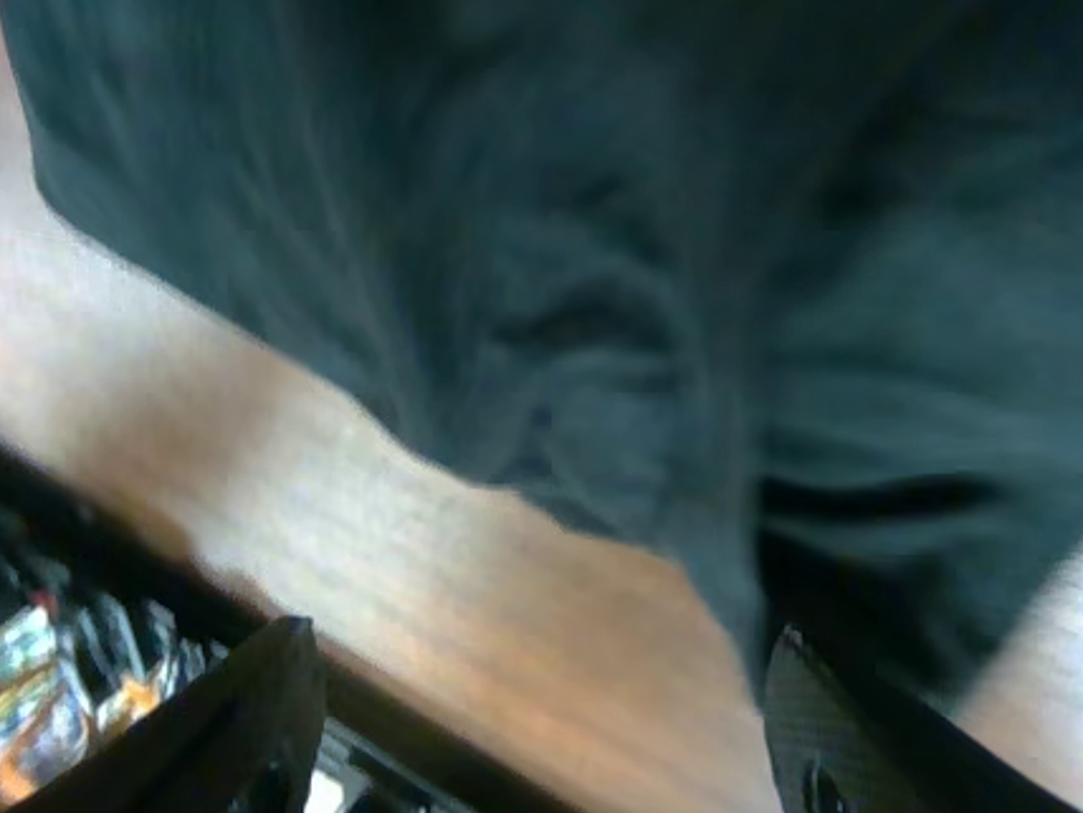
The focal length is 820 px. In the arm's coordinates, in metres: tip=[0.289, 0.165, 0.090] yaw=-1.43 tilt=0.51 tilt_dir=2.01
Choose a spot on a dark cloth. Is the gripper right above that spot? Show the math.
Dark cloth: at (735, 201)
Where the gripper would land: (767, 313)
Error right in the image ≈ -0.010 m
Error up in the image ≈ 0.021 m
Image right, in the arm's axes = (cos(yaw), sin(yaw)) = (cos(-1.43), sin(-1.43)) = (0.140, -0.990)
Image up, in the arm's axes = (-sin(yaw), cos(yaw)) = (0.990, 0.140)
Move = error right · image right + error up · image up = -0.010 · (0.140, -0.990) + 0.021 · (0.990, 0.140) = (0.019, 0.013) m
New position = tip + move = (0.289, 0.165) + (0.019, 0.013) = (0.308, 0.178) m
Length of the move = √(0.019² + 0.013²) = 0.023 m
Lined up (within 0.02 m)? 0.023 ≥ 0.02, so no
